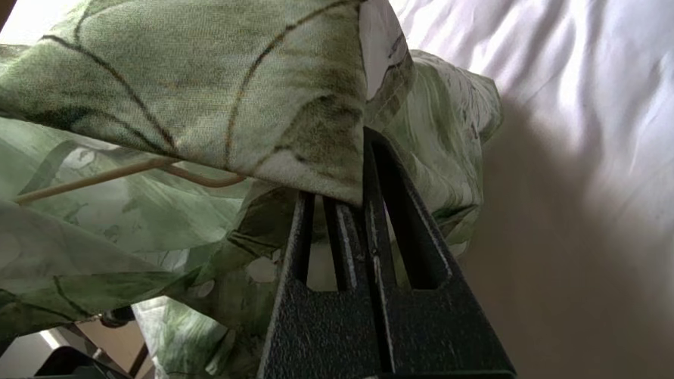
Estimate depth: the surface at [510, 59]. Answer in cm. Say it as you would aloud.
thirty-nine centimetres
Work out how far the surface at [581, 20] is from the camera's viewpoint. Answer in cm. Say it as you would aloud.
thirty-seven centimetres
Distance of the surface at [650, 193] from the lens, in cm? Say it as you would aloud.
thirty-four centimetres
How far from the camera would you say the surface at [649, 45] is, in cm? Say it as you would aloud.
thirty-five centimetres
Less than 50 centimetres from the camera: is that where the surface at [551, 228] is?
yes
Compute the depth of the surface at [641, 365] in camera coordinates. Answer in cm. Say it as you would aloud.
thirty-three centimetres
